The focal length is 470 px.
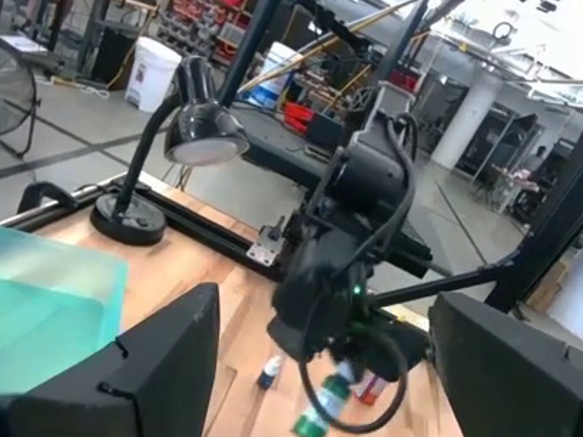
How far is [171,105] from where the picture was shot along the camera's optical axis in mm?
757

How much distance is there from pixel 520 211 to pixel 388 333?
4581 millimetres

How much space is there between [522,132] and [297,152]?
13.496 feet

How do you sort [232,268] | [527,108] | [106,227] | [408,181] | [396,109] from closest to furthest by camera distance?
1. [408,181]
2. [396,109]
3. [106,227]
4. [232,268]
5. [527,108]

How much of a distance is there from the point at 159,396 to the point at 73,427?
2.3 centimetres

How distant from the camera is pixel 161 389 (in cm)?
6.4

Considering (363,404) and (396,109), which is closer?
(396,109)

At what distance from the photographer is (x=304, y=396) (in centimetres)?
60.6

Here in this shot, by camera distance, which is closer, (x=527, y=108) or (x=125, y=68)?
(x=125, y=68)

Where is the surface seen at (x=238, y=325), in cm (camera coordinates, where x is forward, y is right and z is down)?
(68.3, -7.8, 15.9)

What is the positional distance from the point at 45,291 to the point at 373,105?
45.8 cm

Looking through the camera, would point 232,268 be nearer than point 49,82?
Yes

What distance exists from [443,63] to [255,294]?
460.1 centimetres

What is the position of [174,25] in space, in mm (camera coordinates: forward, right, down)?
(4152, -1053, -1729)

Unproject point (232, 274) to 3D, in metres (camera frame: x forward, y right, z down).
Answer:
(0.809, -0.103, 0.098)

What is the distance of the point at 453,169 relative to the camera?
4849mm

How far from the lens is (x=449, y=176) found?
4732 millimetres

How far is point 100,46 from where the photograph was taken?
12.642 feet

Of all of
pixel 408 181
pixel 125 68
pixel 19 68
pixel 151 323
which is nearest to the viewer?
pixel 151 323

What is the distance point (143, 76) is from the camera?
3806 mm

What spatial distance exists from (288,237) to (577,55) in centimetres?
447.4

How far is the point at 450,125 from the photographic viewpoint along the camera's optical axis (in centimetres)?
481.9

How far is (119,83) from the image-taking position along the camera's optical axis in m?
4.07
